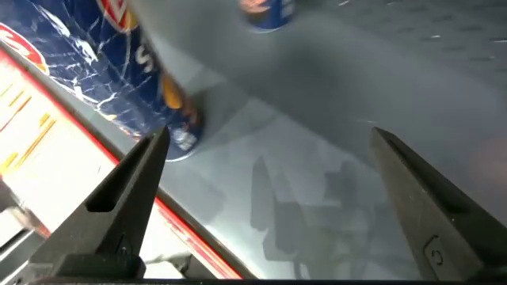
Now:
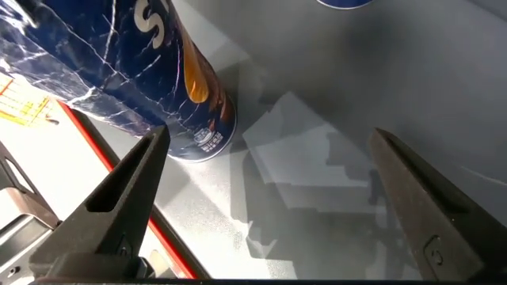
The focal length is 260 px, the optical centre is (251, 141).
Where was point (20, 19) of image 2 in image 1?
[88, 57]
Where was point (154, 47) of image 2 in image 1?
[147, 71]
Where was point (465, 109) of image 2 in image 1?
[365, 103]
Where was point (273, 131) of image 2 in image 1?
[234, 132]
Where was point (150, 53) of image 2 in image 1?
[145, 75]
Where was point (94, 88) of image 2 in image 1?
[116, 93]
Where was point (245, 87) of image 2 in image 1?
[211, 104]
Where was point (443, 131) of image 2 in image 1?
[351, 119]
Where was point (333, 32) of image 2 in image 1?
[272, 61]
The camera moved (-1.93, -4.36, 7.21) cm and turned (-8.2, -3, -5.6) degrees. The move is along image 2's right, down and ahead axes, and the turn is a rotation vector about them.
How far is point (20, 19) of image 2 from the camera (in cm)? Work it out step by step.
In image 1: (88, 57)
Lens distortion: small
With the camera's turn undone = (88, 57) rotated by (8.2, 3, 5.6) degrees = (108, 1)
Shift in x = 108 − 20 = 88 px
Pixels from centre = 108 − 251 = -143 px
Depth = (focal length × move right − pixels from centre × move ahead) ÷ shift = (260 × (-1.93) − (-143) × 7.21) ÷ 88 = (-501.8 − (-1031.03)) ÷ 88 = 529.23 ÷ 88 = 6.0 cm
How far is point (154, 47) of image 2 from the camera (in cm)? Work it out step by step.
In image 1: (147, 71)
Lens distortion: small
With the camera's turn undone = (147, 71) rotated by (8.2, 3, 5.6) degrees = (167, 21)
Shift in y = 21 − 47 = -26 px
Pixels from centre = 21 − 141 = -120 px
Depth = (focal length × move down − pixels from centre × move ahead) ÷ shift = (260 × (-4.36) − (-120) × 7.21) ÷ (-26) = (-1133.6 − (-865.2)) ÷ (-26) = -268.4 ÷ (-26) = 10.3 cm
